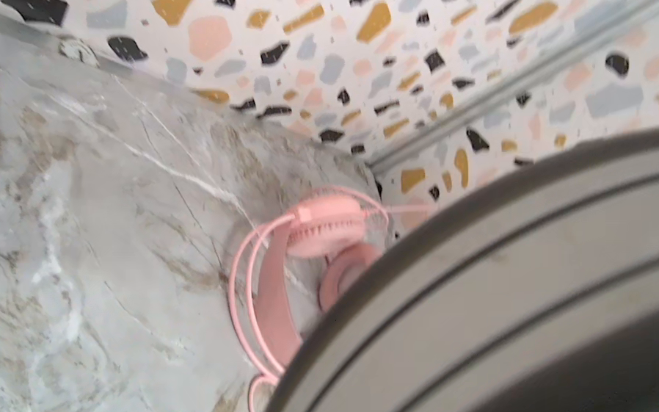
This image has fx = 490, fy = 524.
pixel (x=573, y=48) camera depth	84.6 centimetres
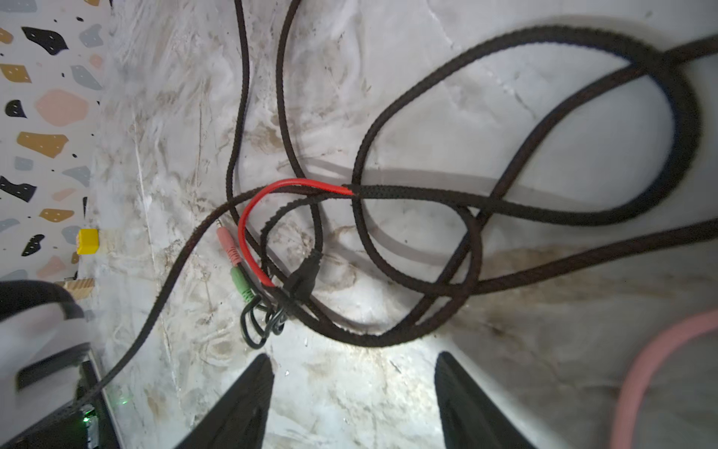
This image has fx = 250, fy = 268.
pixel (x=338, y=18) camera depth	14.5 centimetres
